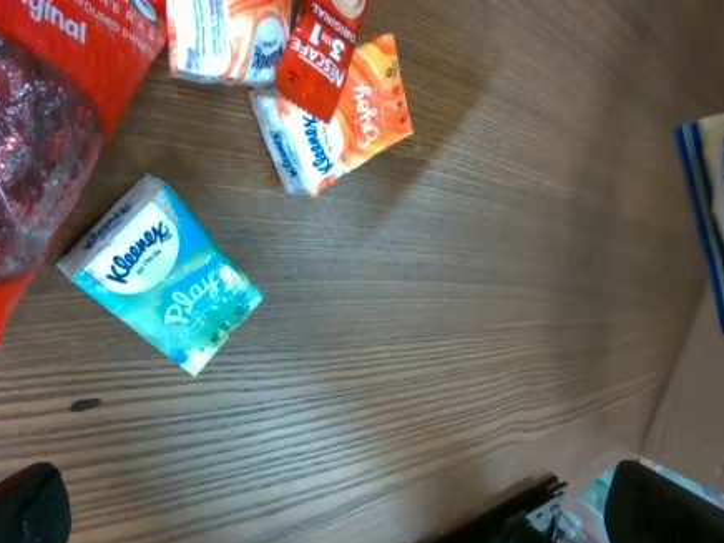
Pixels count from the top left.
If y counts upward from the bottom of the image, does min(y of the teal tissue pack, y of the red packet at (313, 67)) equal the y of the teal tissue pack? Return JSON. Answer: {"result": "yes"}
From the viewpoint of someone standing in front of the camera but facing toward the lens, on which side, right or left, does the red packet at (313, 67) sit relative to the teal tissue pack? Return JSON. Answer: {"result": "left"}
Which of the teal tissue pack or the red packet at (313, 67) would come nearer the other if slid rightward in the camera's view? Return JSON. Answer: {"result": "the teal tissue pack"}
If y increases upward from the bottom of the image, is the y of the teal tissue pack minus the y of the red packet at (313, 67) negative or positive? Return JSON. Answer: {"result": "negative"}
